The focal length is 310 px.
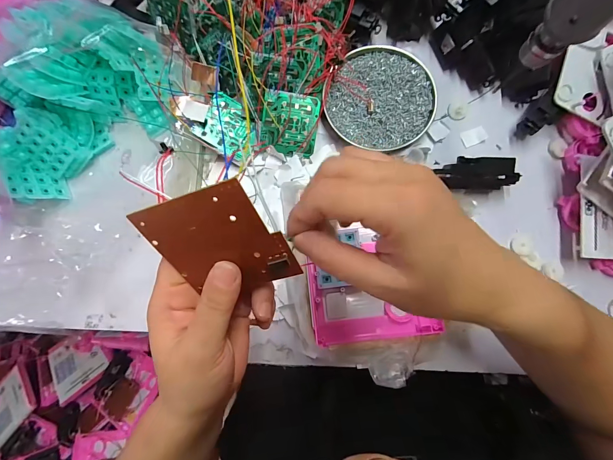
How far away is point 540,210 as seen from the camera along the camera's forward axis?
0.371m

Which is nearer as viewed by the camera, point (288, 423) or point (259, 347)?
point (259, 347)

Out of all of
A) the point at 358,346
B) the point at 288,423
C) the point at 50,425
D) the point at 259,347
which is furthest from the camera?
the point at 50,425

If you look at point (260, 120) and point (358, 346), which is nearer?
point (358, 346)

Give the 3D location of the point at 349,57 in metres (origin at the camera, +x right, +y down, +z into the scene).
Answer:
(0.054, -0.218, 0.388)

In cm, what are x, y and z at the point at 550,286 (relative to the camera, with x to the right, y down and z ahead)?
(14.9, 3.5, 18.4)

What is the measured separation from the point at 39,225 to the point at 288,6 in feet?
1.258

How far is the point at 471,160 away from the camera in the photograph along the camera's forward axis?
35.7 cm

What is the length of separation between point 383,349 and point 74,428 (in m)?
0.752

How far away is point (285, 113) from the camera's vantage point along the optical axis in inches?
14.74

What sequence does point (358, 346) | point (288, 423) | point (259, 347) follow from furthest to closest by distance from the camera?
point (288, 423) → point (259, 347) → point (358, 346)

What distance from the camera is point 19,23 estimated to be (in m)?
0.320

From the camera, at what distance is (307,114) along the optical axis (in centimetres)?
37.6

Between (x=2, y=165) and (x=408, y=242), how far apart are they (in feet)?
1.404

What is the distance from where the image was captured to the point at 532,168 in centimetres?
37.9

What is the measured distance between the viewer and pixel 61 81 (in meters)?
0.341

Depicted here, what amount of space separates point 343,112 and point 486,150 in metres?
0.186

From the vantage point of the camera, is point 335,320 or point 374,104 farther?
point 374,104

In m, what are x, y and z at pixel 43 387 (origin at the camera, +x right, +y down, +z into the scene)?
(-0.618, 0.370, 0.731)

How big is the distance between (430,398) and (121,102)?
51.2cm

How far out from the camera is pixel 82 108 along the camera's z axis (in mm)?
344

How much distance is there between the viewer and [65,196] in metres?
0.376

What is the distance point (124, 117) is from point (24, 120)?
0.096m
